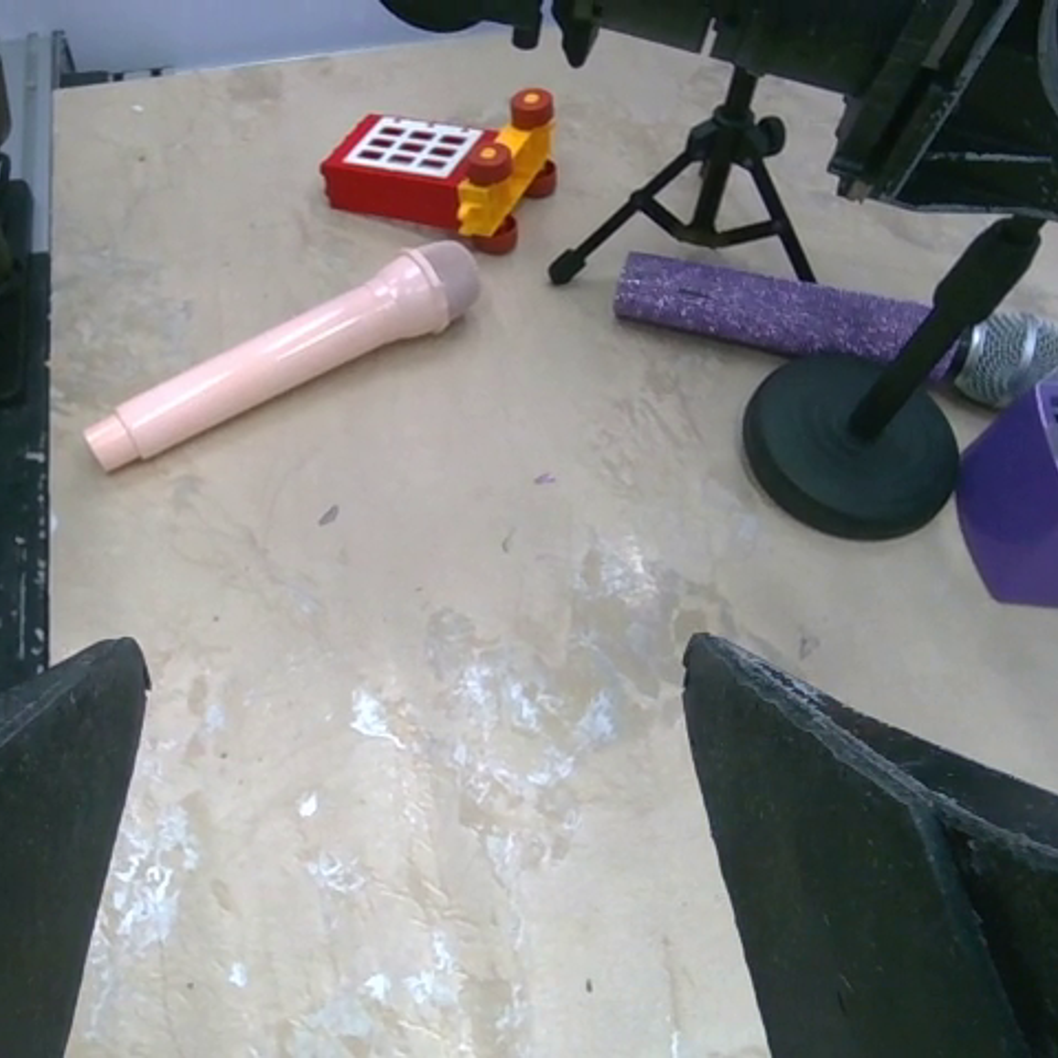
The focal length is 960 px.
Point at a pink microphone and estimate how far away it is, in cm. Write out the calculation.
Location: (417, 296)
Edge pixels: (101, 464), (476, 263)
Size in the image = √((476 - 101)² + (464 - 263)²) = 425 px
Actual size ≈ 23.1 cm
Distance = focal length × actual size / size in the image = 960 × 23.1 / 425 = 52.2 cm
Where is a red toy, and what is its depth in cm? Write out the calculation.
Location: (437, 175)
Edge pixels: (329, 201), (553, 165)
Size in the image = √((553 - 329)² + (201 - 165)²) = 227 px
Actual size ≈ 14.7 cm
Distance = focal length × actual size / size in the image = 960 × 14.7 / 227 = 62.2 cm
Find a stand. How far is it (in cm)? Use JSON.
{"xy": [735, 137], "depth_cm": 51.6}
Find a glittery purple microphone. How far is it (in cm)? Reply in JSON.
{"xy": [787, 318], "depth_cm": 52.1}
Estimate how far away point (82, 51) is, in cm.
75.2
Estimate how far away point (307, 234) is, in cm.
61.1
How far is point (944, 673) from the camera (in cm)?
43.4
